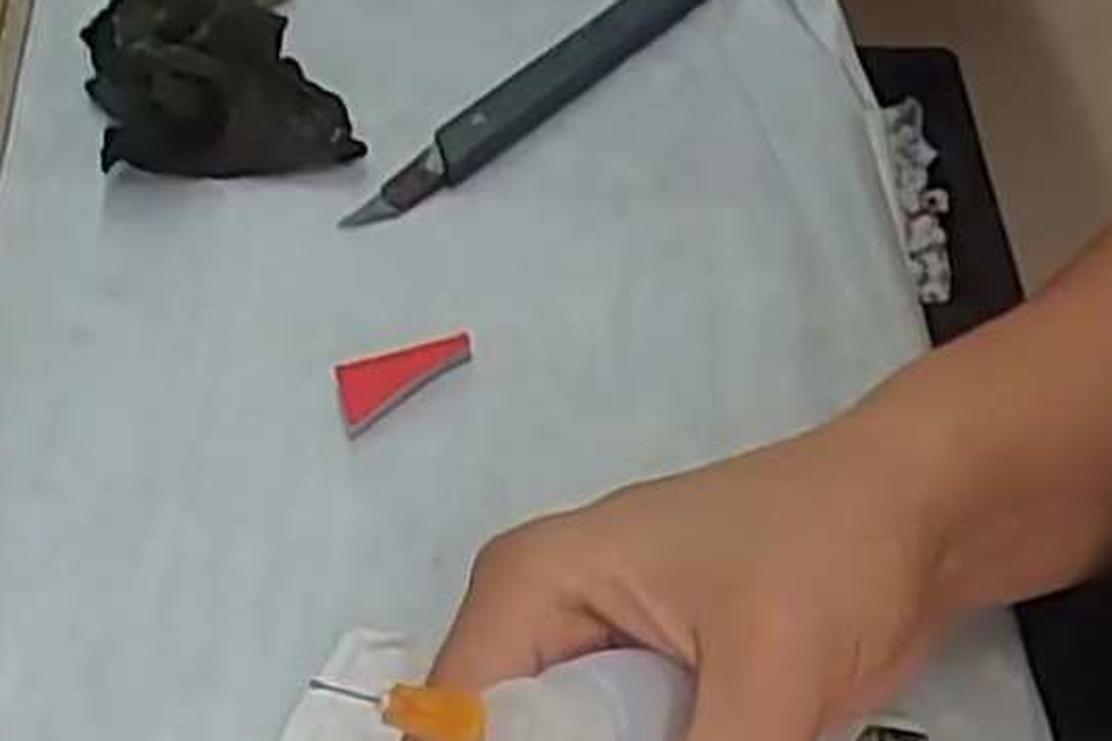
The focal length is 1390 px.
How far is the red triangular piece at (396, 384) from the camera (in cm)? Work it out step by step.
Edges: (337, 396), (472, 356)
Real size ≈ 3.4 cm
Apparent size = √((472 - 337)² + (396 - 356)²) = 141 px
Depth = focal length × real size / apparent size = 1390 × 3.4 / 141 = 33.5 cm
